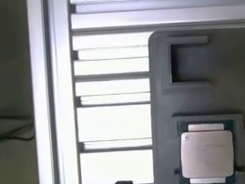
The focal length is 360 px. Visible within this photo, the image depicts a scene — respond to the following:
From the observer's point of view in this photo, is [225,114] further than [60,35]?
No

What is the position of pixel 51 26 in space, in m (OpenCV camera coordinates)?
(-0.060, -0.057, 0.318)

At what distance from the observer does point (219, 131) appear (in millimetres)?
275

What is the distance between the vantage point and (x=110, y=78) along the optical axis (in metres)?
0.309

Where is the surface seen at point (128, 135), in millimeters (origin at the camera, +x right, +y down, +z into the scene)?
(6, 36, 309)

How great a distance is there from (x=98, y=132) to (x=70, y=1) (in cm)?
11.3

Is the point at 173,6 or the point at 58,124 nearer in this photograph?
the point at 173,6

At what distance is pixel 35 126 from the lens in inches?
12.18

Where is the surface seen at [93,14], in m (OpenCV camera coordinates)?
(-0.024, -0.065, 0.308)

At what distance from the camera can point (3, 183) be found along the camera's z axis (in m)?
1.220

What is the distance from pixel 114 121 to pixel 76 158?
0.045 m

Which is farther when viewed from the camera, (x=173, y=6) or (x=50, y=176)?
(x=50, y=176)

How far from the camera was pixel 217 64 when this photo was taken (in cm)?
28.6

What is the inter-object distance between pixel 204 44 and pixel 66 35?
116mm

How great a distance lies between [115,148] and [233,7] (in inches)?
6.14

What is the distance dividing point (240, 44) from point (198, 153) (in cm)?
9.5

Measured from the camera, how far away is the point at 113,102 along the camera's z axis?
0.311 meters

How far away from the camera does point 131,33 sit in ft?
0.994

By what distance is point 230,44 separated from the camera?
0.283 m

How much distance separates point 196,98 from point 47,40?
0.135 m

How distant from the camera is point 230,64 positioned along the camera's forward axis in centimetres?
28.4
